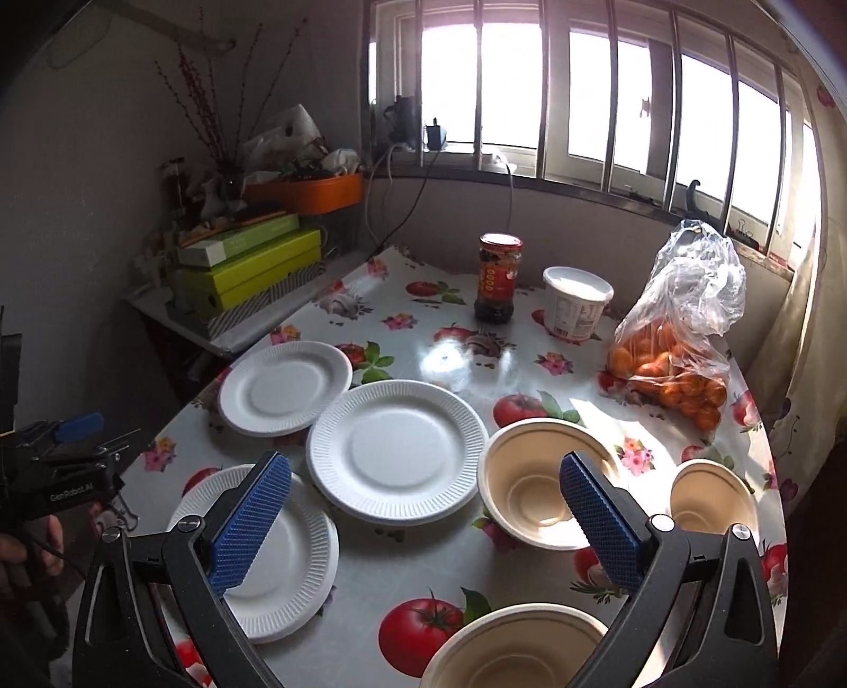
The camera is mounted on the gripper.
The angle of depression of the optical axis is 34 degrees.
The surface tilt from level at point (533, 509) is 7 degrees.
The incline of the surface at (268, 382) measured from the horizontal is 2 degrees.
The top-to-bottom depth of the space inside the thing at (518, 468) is 4.7 cm.
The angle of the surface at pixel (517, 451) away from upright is 41 degrees.
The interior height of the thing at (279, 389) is 1.2 cm.
